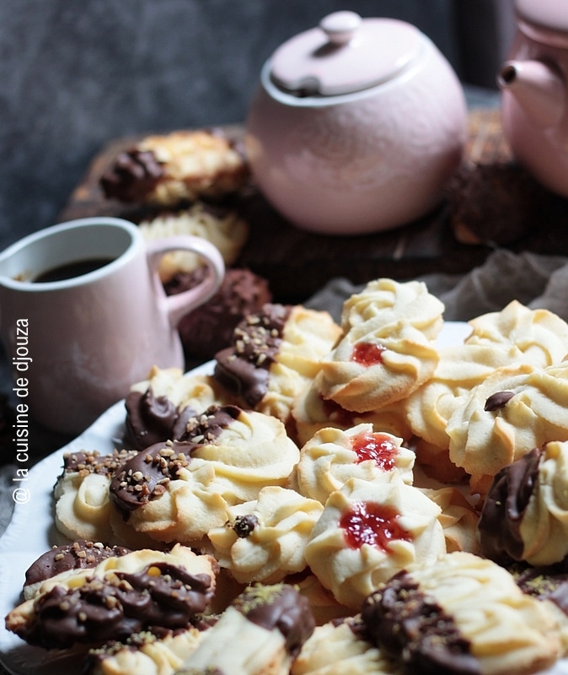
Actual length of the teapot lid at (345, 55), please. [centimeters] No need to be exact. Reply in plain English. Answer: The true length of the teapot lid at (345, 55), not its pixel size, is 7 cm.
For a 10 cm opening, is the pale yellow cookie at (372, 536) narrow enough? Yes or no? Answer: Yes
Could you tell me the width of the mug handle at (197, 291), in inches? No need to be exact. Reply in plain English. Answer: To fit around the mug handle at (197, 291), the fingers should spread 1 in.
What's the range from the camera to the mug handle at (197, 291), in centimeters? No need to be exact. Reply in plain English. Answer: The distance between the lens and the mug handle at (197, 291) is 52 cm.
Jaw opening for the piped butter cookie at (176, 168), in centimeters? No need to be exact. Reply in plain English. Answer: Width-wise, the piped butter cookie at (176, 168) comes in at 3 cm.
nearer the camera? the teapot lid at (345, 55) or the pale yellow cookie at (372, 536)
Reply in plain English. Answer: Depth-wise, of the teapot lid at (345, 55) and the pale yellow cookie at (372, 536), the nearer is the pale yellow cookie.
